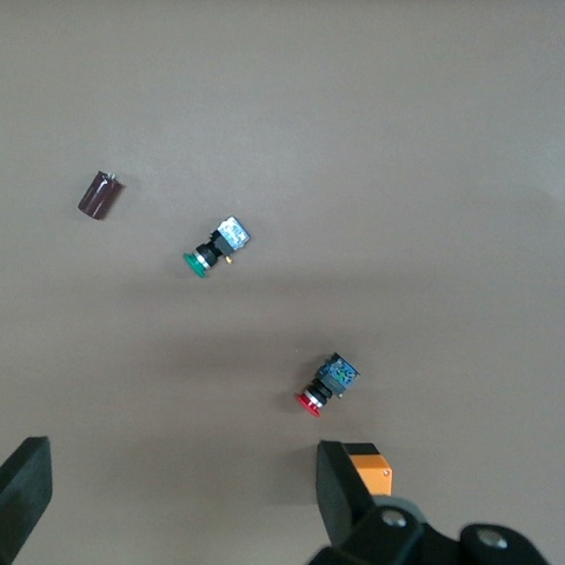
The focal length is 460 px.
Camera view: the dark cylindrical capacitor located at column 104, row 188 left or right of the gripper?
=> To grasp the dark cylindrical capacitor located at column 104, row 188, the jaws have to slide left.
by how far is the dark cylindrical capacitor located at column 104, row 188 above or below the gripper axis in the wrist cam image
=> The up/down move of the end effector in its own frame that lines it up with the dark cylindrical capacitor located at column 104, row 188 is 12.8 cm up.
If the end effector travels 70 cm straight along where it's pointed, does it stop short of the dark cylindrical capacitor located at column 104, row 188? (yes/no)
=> No
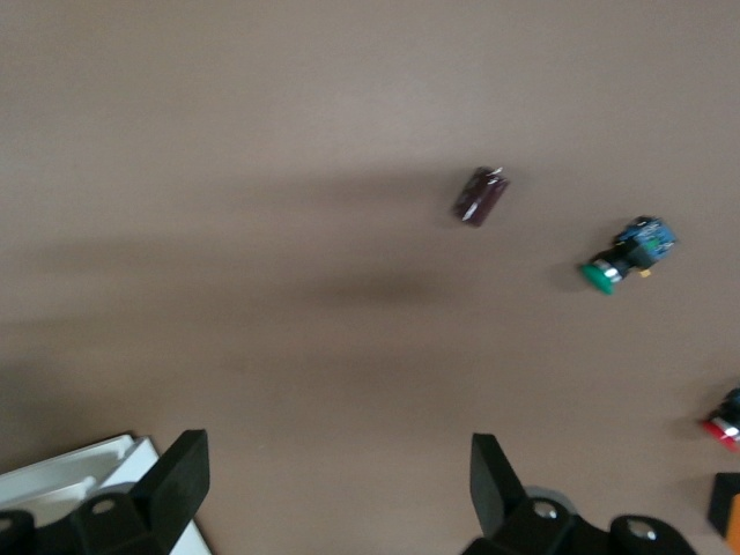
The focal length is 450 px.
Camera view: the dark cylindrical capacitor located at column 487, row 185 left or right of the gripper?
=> To grasp the dark cylindrical capacitor located at column 487, row 185, the jaws have to slide right.
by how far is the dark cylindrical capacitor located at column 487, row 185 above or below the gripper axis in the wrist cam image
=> The up/down move of the end effector in its own frame that lines it up with the dark cylindrical capacitor located at column 487, row 185 is 11.6 cm up.
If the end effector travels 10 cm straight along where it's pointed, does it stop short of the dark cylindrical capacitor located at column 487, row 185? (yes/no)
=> Yes
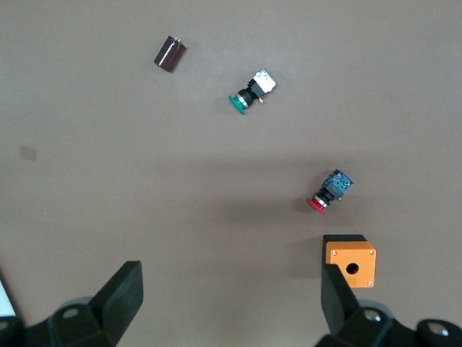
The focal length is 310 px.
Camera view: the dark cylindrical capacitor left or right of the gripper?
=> To grasp the dark cylindrical capacitor, the jaws have to slide left.
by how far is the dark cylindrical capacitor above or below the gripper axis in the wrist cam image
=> The up/down move of the end effector in its own frame that lines it up with the dark cylindrical capacitor is 19.7 cm up.
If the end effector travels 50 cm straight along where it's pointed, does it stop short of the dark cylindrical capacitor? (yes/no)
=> No
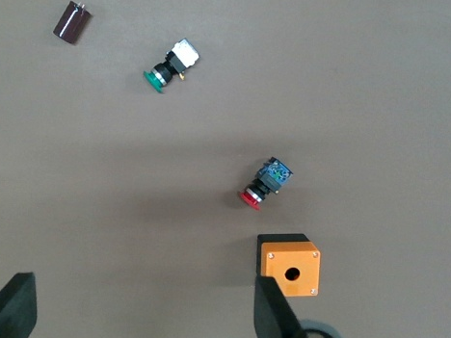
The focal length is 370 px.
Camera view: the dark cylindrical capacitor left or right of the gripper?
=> To grasp the dark cylindrical capacitor, the jaws have to slide left.
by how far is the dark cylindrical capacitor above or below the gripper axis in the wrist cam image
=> The up/down move of the end effector in its own frame that lines it up with the dark cylindrical capacitor is 18.7 cm up.
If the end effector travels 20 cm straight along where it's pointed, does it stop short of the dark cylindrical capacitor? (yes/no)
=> Yes
